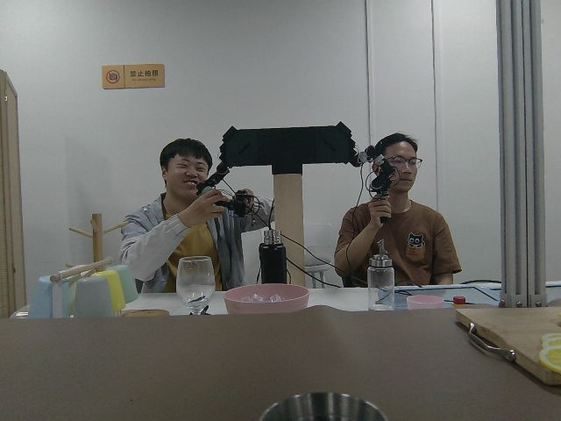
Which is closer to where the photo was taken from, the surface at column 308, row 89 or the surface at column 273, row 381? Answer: Should be the surface at column 273, row 381.
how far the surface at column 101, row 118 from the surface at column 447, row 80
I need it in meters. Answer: Around 2.25 metres.
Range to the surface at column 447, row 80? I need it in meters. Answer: Approximately 2.63 metres.
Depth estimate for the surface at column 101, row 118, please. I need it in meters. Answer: 2.62 metres, roughly.
